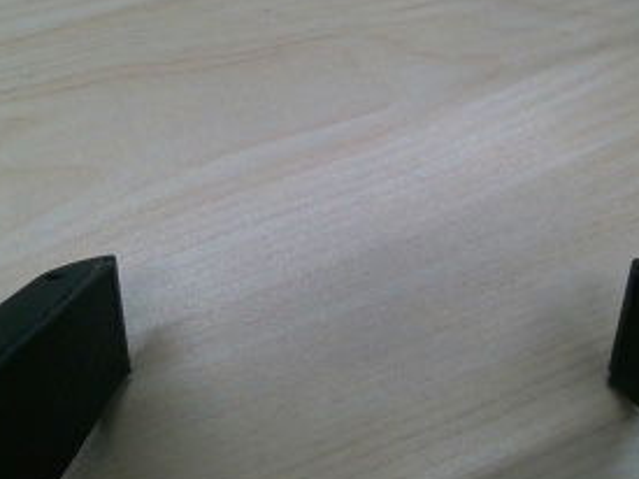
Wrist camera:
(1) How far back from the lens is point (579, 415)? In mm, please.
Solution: About 94 mm
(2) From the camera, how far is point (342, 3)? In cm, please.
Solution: About 14.7 cm
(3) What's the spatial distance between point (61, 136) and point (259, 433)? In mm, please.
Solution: About 87 mm
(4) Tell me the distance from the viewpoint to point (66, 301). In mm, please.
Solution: About 69 mm
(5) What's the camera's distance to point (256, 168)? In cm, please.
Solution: About 12.0 cm
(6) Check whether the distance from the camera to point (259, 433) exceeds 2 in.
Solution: Yes
